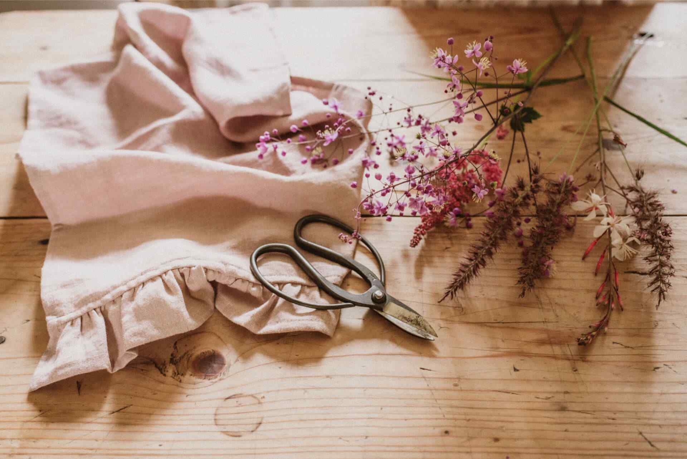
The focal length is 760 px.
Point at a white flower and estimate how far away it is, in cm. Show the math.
Location: (615, 227)
Edge pixels: (594, 231), (633, 222)
Span in the image = √((633 - 594)² + (231 - 222)²) = 40 px
Actual span ≈ 3.5 cm
Depth = focal length · actual span / span in the image = 760 · 3.5 / 40 = 66.5 cm
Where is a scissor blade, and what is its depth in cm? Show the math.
Location: (407, 319)
Edge pixels: (384, 305), (438, 337)
Span in the image = √((438 - 384)² + (337 - 305)²) = 63 px
Actual span ≈ 5.3 cm
Depth = focal length · actual span / span in the image = 760 · 5.3 / 63 = 63.9 cm
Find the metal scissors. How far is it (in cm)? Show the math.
Location: (336, 291)
Edge pixels: (264, 245), (436, 334)
Span in the image = √((436 - 264)² + (334 - 245)²) = 194 px
Actual span ≈ 16.7 cm
Depth = focal length · actual span / span in the image = 760 · 16.7 / 194 = 65.4 cm
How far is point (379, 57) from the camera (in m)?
0.88
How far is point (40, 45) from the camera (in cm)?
88.4
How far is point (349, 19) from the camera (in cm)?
92.7
